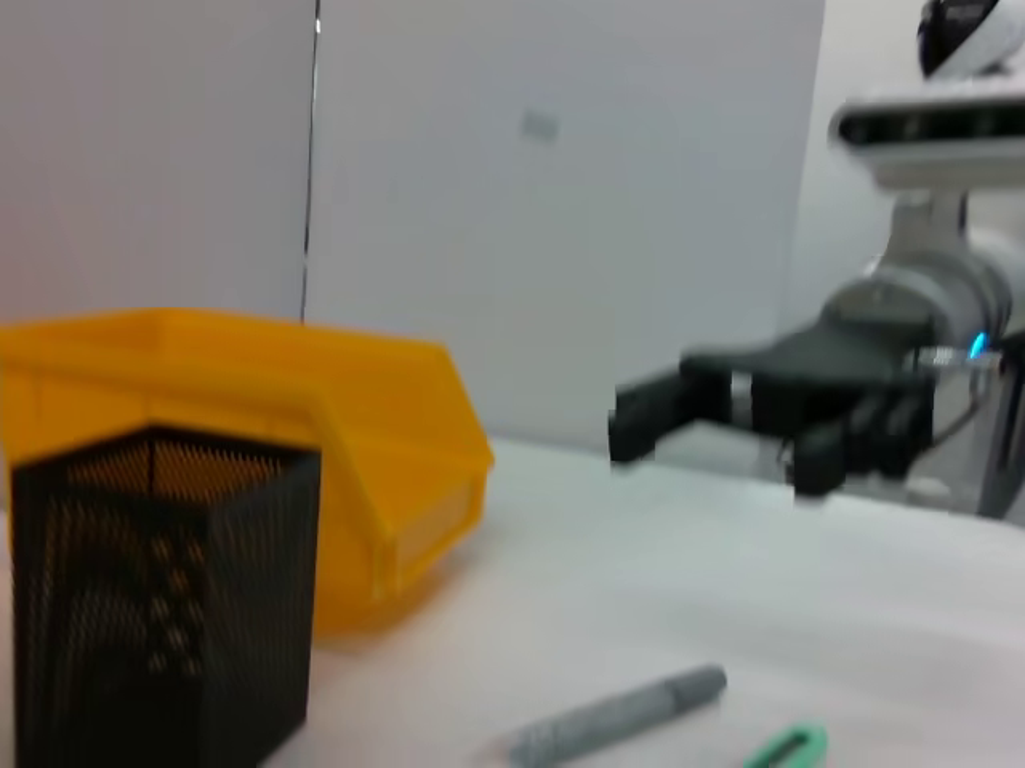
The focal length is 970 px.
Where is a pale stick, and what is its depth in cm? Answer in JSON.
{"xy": [625, 717], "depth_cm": 38.2}
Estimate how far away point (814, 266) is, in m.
2.411
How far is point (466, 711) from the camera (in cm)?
39.4
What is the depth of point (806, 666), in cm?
46.2
